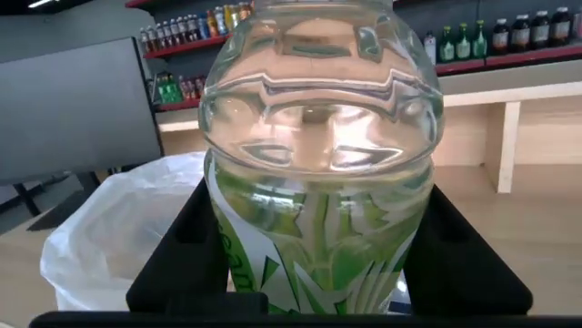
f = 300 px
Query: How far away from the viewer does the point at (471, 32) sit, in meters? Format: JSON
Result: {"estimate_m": 1.62}
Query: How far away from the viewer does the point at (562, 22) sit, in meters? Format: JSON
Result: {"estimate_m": 1.37}
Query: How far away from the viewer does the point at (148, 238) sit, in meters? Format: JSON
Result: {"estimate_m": 0.56}
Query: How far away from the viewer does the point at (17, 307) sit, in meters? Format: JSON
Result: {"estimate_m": 0.50}
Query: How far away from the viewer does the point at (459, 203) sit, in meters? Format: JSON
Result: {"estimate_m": 0.50}
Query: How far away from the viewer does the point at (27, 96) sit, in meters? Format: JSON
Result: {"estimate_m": 0.72}
